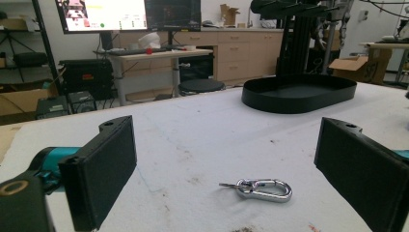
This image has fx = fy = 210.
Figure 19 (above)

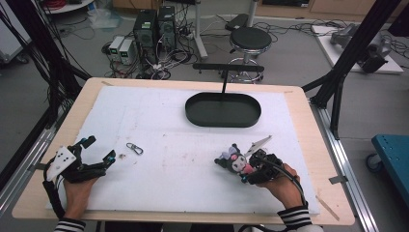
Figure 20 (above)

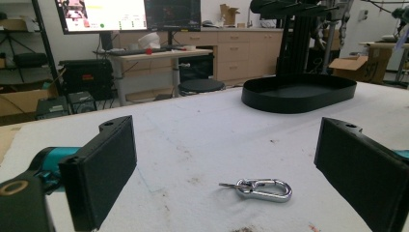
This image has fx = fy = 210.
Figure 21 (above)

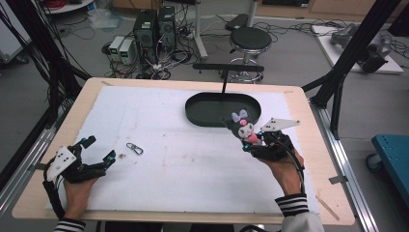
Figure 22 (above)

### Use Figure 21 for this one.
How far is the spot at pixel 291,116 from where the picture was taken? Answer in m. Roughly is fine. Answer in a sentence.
Seen from the camera, the spot at pixel 291,116 lies at a depth of 0.4 metres.

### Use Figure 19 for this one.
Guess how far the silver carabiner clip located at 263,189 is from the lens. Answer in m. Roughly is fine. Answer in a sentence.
The silver carabiner clip located at 263,189 has a depth from the camera of 0.2 metres.

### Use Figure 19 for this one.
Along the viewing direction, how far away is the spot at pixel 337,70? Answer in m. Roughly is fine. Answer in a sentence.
The depth at the spot at pixel 337,70 is 2.0 metres.

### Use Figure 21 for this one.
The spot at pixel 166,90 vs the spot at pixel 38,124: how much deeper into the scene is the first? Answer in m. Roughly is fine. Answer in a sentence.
Subtracting the depth of the spot at pixel 38,124 from that of the spot at pixel 166,90 gives 2.2 metres.

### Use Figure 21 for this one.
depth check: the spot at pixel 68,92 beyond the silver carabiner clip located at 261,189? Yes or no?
Yes

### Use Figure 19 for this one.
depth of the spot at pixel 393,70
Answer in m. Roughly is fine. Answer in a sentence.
The distance between the lens and the spot at pixel 393,70 is 3.1 metres.

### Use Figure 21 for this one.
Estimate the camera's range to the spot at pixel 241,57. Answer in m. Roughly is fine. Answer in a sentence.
The range from the camera to the spot at pixel 241,57 is 3.0 metres.

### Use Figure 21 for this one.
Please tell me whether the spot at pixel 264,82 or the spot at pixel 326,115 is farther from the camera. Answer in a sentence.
In terms of distance to the camera, between the spot at pixel 264,82 and the spot at pixel 326,115 the larger belongs to the spot at pixel 264,82.

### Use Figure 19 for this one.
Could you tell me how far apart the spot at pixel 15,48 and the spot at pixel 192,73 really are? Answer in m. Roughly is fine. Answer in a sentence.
A straight line from the spot at pixel 15,48 to the spot at pixel 192,73 would be 2.0 metres long.

